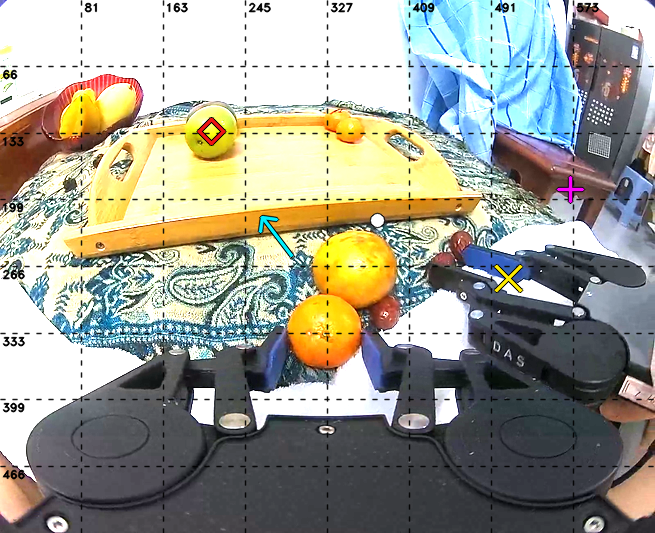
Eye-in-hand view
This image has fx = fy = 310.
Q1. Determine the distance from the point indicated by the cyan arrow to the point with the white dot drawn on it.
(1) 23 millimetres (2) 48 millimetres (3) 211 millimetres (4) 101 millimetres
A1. 4

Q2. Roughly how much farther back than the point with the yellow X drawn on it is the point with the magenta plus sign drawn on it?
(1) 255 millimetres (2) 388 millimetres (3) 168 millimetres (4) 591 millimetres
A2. 2

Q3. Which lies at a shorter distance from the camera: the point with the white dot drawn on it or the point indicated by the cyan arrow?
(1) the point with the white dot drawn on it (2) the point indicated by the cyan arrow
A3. 2

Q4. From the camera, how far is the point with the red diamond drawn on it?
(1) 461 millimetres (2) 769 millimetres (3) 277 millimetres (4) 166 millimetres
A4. 3

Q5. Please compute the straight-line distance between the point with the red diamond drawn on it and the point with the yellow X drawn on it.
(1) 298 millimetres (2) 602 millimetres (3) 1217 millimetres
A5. 1

